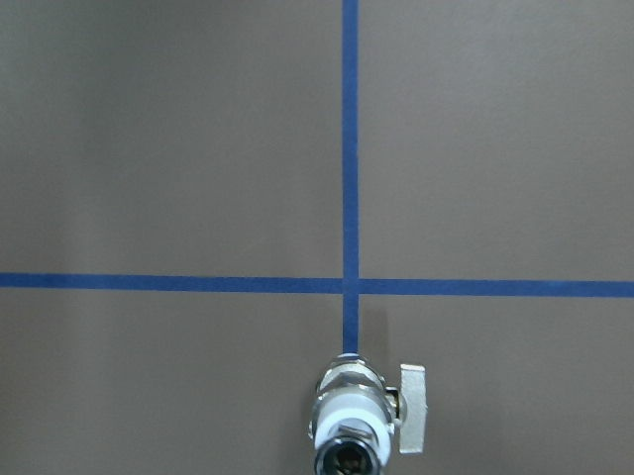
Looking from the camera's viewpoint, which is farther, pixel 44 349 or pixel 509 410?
pixel 44 349

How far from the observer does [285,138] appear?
296 millimetres

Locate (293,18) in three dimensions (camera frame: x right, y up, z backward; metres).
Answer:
(-0.015, 0.141, -0.295)

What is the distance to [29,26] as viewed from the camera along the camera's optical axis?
31.1cm

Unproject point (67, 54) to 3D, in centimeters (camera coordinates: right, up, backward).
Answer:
(-16.9, 12.3, -30.8)

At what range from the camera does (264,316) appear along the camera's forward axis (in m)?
0.297

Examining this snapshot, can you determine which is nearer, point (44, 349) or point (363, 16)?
point (363, 16)

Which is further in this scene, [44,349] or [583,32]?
[44,349]

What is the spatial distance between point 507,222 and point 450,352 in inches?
3.51

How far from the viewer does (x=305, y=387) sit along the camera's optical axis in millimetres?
295

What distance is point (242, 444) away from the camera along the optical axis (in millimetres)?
299

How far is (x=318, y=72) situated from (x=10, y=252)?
0.795 ft

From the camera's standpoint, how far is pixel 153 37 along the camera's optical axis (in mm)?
303

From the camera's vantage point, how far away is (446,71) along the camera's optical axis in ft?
0.939

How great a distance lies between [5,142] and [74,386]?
17.4 centimetres

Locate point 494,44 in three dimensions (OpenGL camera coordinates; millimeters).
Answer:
(110, 119, -284)

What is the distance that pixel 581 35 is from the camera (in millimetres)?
279

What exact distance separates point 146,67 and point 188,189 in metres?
0.086

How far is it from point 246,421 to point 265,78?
8.81 inches

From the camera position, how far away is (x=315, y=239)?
29.4 cm

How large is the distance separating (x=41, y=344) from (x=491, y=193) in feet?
1.033
